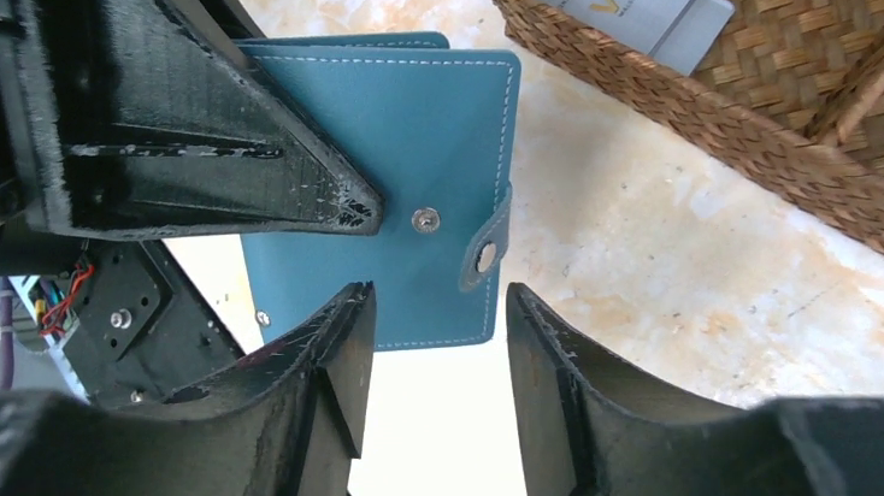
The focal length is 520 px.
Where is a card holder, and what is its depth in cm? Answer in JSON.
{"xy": [410, 100], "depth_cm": 14.5}
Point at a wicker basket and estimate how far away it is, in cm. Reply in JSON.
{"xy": [817, 100], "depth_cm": 22.3}
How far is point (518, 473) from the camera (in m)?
0.263
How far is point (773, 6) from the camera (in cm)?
23.0
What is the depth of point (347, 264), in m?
0.166
